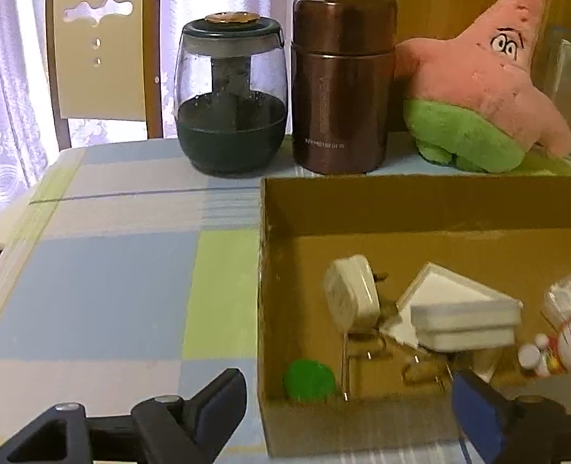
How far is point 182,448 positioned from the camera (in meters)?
0.077

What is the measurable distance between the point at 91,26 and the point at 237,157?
843 mm

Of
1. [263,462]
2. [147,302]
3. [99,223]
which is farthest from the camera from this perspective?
[99,223]

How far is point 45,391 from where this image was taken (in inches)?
11.05

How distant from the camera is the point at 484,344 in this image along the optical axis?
10.11 inches

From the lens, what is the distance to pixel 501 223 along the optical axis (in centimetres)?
40.8

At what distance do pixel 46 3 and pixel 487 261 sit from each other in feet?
4.126

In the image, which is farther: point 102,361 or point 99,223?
point 99,223

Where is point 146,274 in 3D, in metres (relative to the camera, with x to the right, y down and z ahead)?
(-0.119, 0.034, 0.378)

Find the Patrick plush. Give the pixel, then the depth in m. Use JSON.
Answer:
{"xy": [480, 85], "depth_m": 0.434}

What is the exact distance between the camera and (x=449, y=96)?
17.94 inches

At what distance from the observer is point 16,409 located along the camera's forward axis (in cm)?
26.7

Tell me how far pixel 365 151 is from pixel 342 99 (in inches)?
2.63

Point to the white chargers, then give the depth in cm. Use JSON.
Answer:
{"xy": [462, 321], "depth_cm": 25.6}

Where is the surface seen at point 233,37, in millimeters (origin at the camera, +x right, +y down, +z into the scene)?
(-56, -190, 419)

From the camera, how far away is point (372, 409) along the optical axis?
0.702 ft

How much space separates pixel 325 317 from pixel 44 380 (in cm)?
21.7

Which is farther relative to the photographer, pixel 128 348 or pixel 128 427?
pixel 128 348

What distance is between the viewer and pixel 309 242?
40.3cm
